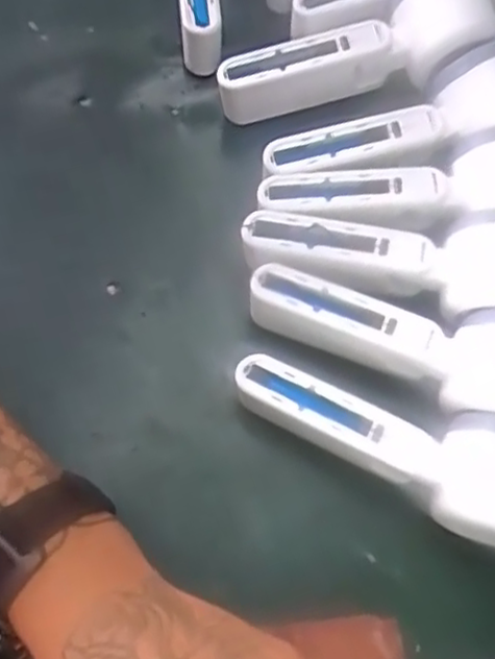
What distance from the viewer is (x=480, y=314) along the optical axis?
36.5cm

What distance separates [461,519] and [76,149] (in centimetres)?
30.5

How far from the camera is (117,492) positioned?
0.368 m

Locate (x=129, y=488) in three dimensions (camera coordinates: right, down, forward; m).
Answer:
(-0.062, 0.083, 0.368)

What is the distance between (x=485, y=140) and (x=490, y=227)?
0.055 meters

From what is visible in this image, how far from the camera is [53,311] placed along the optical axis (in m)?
0.403

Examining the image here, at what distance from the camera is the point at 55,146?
0.432 meters

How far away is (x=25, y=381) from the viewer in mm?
391

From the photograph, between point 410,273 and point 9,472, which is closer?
point 9,472

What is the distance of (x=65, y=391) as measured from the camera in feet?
1.273

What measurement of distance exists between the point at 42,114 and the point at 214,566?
0.284 metres

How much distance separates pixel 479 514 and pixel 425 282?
0.401 ft

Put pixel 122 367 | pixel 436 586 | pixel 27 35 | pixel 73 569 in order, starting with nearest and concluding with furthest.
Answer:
pixel 73 569 → pixel 436 586 → pixel 122 367 → pixel 27 35

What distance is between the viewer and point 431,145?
39.8 cm

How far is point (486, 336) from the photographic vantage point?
35.6 cm

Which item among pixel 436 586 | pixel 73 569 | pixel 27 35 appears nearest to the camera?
pixel 73 569

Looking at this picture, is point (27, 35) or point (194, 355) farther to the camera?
point (27, 35)

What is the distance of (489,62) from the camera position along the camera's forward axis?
1.277ft

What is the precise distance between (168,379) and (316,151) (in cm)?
15.0

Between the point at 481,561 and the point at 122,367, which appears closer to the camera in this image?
the point at 481,561

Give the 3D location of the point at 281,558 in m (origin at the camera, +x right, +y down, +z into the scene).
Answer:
(0.018, 0.118, 0.364)

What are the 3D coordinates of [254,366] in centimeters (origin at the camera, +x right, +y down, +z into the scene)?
(0.4, 1.9, 35.8)

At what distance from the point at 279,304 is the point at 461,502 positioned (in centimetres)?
13.0
